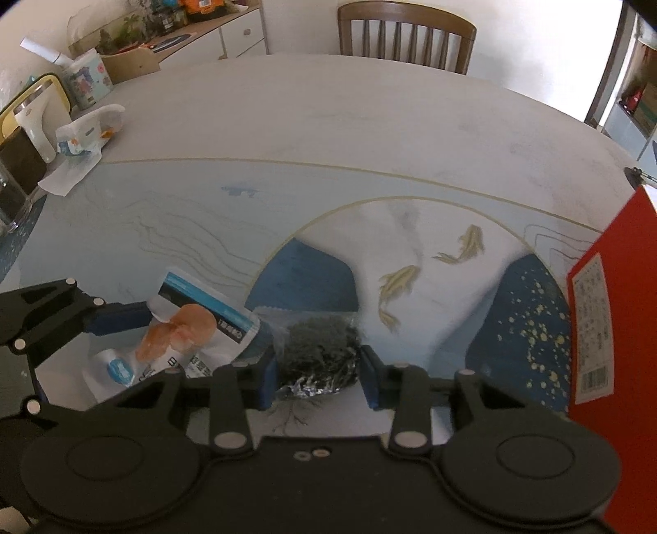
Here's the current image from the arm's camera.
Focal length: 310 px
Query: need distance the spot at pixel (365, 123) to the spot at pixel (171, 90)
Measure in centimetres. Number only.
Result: 35.6
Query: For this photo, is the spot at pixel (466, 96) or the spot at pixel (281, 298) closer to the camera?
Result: spot at pixel (281, 298)
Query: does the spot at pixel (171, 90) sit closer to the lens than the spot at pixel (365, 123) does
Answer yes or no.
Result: no
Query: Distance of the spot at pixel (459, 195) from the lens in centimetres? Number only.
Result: 23.8
